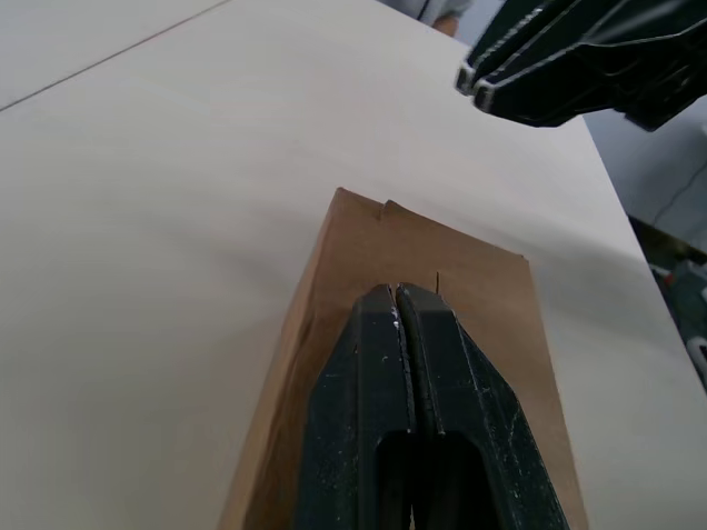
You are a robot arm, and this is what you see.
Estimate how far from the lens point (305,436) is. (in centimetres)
5.8 centimetres
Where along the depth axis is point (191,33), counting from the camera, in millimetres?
313 millimetres
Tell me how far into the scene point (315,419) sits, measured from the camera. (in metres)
0.060 metres
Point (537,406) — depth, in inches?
4.2 inches
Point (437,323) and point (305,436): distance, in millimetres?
27 millimetres
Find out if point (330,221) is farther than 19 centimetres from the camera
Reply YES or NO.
NO
